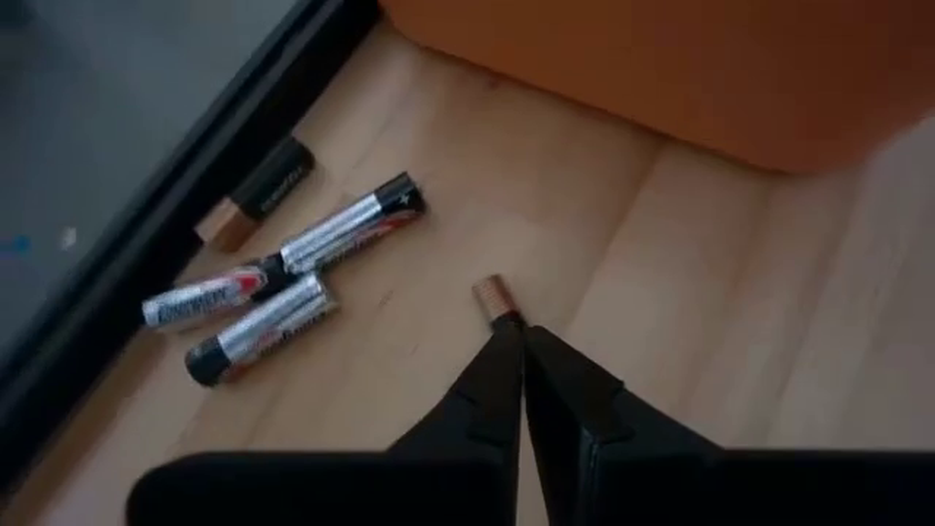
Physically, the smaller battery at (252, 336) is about 1.9 inches in length.
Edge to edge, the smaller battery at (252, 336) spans 0.5 inches.
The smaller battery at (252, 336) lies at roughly 5.7 inches from the camera.
